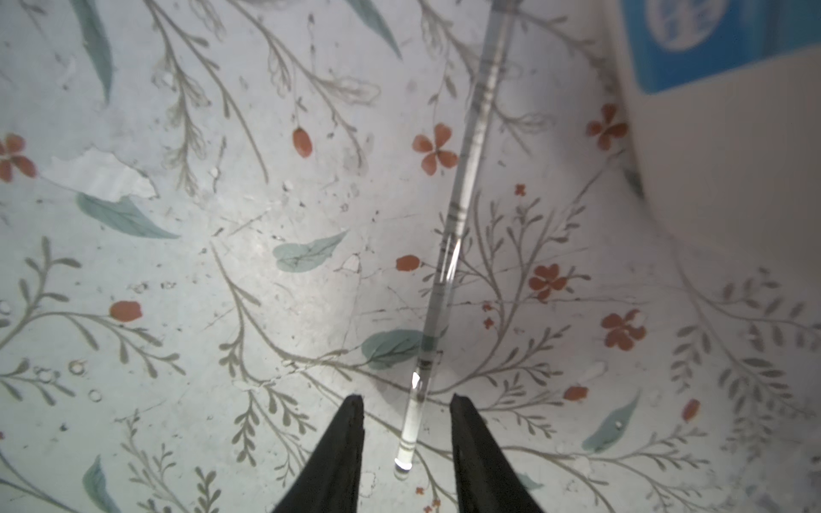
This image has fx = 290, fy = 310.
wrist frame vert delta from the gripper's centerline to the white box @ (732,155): 7.7 cm up.
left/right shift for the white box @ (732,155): 6.7 cm right.
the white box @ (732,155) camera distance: 5.8 cm.
